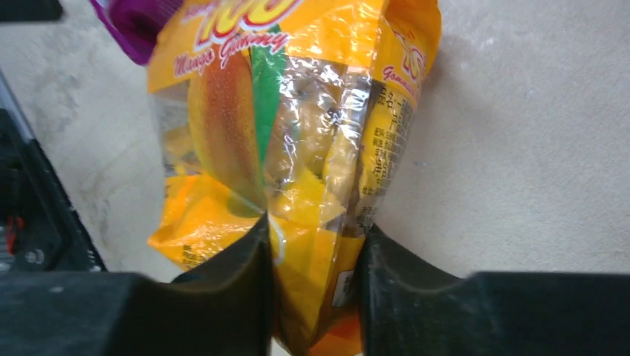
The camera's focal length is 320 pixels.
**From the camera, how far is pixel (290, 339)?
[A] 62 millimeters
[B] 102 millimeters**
[B]

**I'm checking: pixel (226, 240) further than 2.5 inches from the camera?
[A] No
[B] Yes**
[B]

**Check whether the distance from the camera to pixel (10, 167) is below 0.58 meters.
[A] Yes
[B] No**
[A]

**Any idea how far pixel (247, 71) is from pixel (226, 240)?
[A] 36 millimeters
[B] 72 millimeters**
[B]

